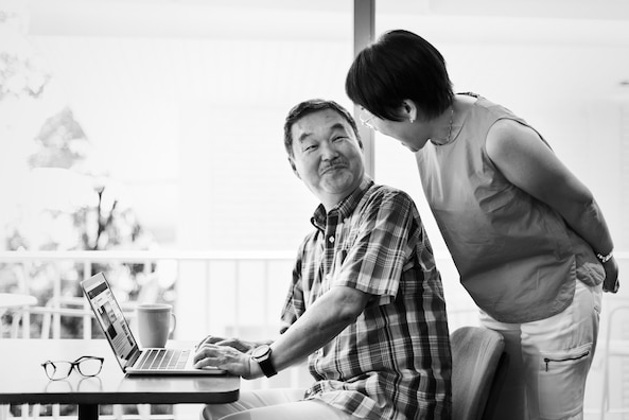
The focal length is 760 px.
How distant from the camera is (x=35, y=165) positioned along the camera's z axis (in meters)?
8.17

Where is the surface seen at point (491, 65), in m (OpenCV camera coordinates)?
(1.38, -1.13, 5.91)

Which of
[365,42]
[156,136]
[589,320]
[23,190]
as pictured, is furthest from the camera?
[156,136]

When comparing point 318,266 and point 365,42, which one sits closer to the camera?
point 318,266

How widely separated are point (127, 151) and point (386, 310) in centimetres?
644

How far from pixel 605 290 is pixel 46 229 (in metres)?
5.82

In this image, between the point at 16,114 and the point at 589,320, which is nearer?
the point at 589,320

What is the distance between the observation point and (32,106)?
7.49 m

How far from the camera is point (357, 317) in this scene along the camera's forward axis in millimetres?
1683

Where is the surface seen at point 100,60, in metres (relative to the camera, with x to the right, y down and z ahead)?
(-1.92, -1.33, 6.81)

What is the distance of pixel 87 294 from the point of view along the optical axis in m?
1.59

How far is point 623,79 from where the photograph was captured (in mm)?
5646

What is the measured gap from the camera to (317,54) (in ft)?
21.3

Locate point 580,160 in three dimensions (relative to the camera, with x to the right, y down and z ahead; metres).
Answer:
(1.94, -0.36, 5.52)

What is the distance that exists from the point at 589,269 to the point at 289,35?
13.1 ft

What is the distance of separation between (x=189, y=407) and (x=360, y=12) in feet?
10.6

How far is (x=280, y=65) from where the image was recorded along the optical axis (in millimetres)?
6656

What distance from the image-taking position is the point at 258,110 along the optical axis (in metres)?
7.21

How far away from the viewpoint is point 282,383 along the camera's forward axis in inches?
196

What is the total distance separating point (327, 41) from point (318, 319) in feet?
13.5

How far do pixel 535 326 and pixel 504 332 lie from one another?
0.09 meters

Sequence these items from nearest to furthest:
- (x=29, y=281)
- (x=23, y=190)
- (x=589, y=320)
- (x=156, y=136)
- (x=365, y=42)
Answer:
(x=589, y=320) < (x=365, y=42) < (x=29, y=281) < (x=23, y=190) < (x=156, y=136)

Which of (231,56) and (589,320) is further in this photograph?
(231,56)
